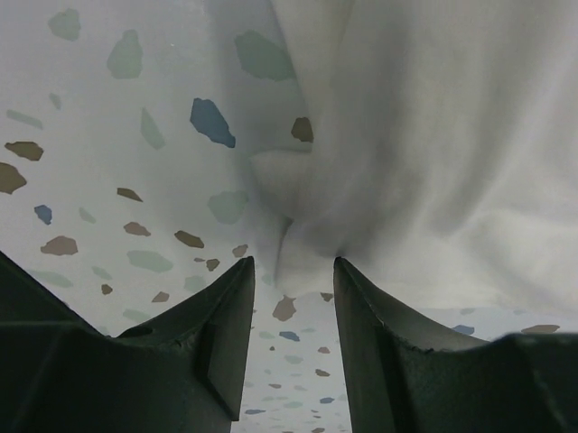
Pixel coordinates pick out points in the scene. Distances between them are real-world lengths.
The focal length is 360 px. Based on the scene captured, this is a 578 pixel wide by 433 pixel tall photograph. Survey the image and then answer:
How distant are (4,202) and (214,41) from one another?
4.54 inches

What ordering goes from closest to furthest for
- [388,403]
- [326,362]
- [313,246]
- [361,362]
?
[388,403]
[361,362]
[313,246]
[326,362]

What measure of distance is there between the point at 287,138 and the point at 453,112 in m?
0.053

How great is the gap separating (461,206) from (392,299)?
2.20 inches

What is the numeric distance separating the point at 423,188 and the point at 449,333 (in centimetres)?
6.5

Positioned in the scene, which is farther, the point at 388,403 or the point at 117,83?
the point at 117,83

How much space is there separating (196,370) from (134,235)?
0.107 metres

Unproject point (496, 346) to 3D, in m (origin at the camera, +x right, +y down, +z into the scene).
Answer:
(0.021, 0.013, 0.036)

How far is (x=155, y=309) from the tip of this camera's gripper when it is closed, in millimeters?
100

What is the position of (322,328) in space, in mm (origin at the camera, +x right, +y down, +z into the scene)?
(16, 64, 213)

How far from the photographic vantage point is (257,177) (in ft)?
0.433

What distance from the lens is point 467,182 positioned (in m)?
0.125

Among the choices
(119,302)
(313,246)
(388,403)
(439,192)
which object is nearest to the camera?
(388,403)

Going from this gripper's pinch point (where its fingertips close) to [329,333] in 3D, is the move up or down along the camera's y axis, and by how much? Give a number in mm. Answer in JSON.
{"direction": "down", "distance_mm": 50}

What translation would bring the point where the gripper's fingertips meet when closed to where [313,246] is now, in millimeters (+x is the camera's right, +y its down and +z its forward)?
(9, -7, 4)

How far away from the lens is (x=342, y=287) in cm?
12.7

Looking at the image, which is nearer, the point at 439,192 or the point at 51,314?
the point at 439,192

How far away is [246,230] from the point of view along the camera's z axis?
0.502 ft

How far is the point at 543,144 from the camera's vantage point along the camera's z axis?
4.59 inches

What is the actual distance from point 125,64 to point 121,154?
3.4cm

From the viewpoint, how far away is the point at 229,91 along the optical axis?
109 millimetres

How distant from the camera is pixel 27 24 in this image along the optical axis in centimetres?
9.6

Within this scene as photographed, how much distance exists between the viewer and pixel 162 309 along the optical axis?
20.2 centimetres

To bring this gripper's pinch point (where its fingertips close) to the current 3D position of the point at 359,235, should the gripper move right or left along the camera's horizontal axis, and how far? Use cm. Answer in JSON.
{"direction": "right", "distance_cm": 2.8}

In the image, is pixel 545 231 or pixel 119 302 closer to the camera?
pixel 545 231

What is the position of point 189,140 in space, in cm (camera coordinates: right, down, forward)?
(-3.7, -2.8, 12.1)

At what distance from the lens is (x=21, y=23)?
0.096 metres
